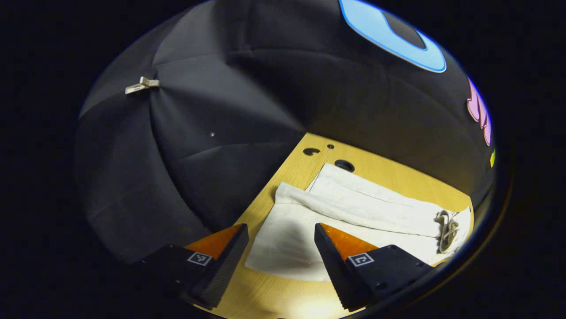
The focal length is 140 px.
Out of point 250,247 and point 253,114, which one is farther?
point 253,114

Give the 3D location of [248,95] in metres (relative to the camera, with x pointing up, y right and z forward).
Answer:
(0.211, -0.098, 0.355)

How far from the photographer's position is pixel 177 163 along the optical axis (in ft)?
1.196

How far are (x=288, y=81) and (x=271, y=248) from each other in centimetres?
39.5

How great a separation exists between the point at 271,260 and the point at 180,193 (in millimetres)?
440

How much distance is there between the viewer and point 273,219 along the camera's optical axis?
0.623 ft

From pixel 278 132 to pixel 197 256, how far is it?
42.5 cm

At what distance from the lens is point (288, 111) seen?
1.302 feet

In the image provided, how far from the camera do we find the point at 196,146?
384mm

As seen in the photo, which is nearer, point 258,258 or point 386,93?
point 258,258

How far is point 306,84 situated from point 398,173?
0.392 metres

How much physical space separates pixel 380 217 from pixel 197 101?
530 millimetres

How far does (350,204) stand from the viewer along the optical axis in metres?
0.217

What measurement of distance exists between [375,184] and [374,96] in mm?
236

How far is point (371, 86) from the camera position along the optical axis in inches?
9.34

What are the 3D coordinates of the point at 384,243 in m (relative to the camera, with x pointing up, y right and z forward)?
(-0.152, 0.167, 0.148)

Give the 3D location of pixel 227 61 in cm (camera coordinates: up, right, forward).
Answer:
(31.5, -15.4, 27.8)

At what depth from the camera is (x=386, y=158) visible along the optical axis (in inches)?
14.65

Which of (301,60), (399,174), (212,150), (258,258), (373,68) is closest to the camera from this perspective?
(258,258)

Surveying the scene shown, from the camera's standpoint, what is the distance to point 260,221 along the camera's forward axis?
19.0 cm

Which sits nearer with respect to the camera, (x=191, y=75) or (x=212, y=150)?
(x=191, y=75)

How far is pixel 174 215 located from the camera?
1.269ft

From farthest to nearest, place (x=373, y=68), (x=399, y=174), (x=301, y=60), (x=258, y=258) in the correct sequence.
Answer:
(x=399, y=174) → (x=301, y=60) → (x=373, y=68) → (x=258, y=258)
